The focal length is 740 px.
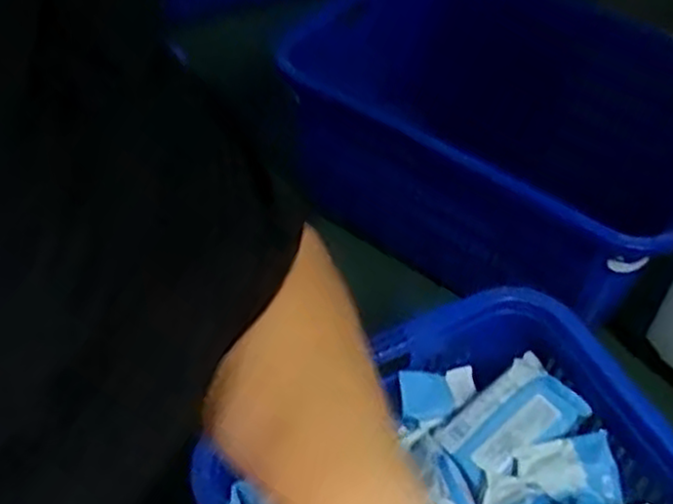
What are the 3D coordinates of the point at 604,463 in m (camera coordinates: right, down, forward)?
(0.298, 0.235, 0.813)

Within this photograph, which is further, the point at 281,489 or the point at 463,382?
the point at 463,382

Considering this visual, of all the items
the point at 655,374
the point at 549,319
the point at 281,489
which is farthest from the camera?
the point at 655,374

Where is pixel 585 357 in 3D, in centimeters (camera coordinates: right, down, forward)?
(30.3, 12.8, 89.0)

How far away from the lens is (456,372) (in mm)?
955

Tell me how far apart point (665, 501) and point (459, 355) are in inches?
11.91

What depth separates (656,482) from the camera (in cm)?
81.7

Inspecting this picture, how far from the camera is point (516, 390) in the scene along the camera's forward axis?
0.894 metres

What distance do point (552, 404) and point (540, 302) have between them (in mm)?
130

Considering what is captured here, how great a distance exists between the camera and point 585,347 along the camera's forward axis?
893 mm

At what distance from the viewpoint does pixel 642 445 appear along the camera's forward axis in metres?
0.829

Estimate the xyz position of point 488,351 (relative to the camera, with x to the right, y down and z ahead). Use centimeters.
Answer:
(20.1, 13.2, 96.9)

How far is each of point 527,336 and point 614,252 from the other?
198 mm

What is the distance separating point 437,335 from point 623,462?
0.912 ft

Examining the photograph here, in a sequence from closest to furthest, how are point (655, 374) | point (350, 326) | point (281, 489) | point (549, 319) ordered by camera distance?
point (281, 489), point (350, 326), point (549, 319), point (655, 374)

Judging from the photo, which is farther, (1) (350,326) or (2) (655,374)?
(2) (655,374)

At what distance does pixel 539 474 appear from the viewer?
83.0 cm

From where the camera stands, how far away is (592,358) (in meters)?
0.885

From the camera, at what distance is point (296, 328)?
32.3 cm

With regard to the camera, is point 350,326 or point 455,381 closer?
point 350,326

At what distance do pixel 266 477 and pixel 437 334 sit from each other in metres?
0.733

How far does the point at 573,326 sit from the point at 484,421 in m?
0.162

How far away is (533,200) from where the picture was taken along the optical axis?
1045mm
